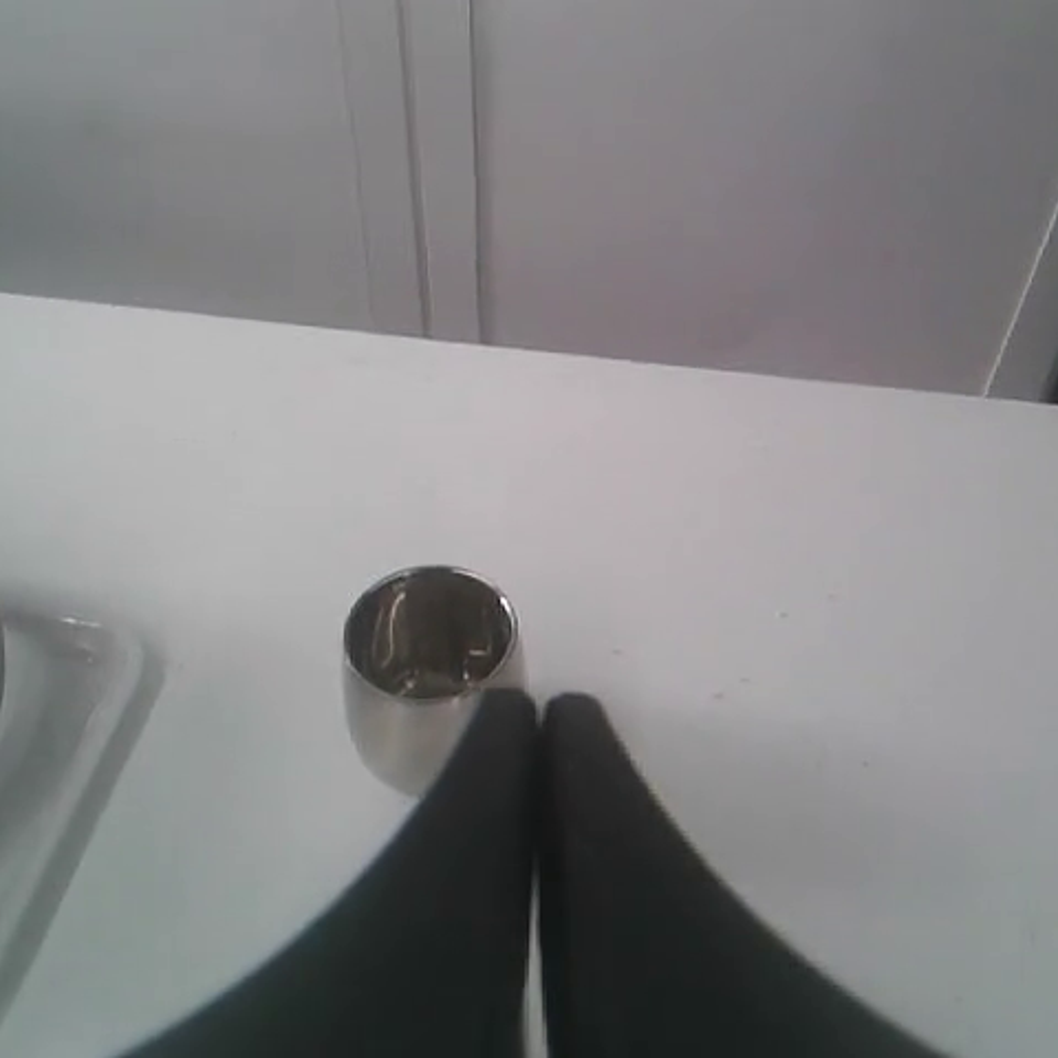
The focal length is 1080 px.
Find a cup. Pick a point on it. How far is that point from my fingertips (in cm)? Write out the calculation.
Where the fingertips would meet: at (534, 770), depth ≈ 12.0 cm
Cup: at (433, 640), depth ≈ 47.7 cm
Ahead = object depth − fingertip depth = 47.7 − 12.0 = 35.7 cm
Right of the fingertips ≈ -4.6 cm
Down from the fingertips ≈ 3.8 cm
Straight-line distance = √(ahead² + right² + down²) = √(35.7² + (-4.6)² + 3.8²) = 36.2 cm
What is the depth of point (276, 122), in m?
1.113
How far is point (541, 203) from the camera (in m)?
1.111
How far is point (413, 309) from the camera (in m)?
1.237
